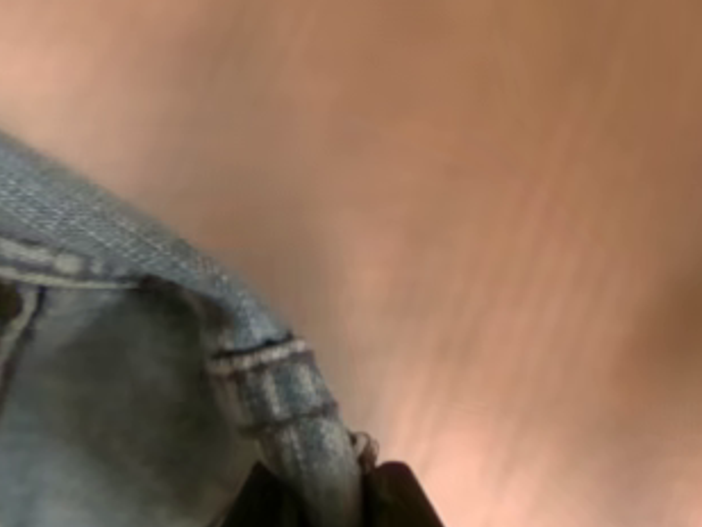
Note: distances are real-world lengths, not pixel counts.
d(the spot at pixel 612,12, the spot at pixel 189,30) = 14.6 cm
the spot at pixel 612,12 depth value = 25.3 cm
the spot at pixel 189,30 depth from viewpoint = 21.1 cm
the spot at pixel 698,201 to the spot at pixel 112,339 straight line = 20.7 cm
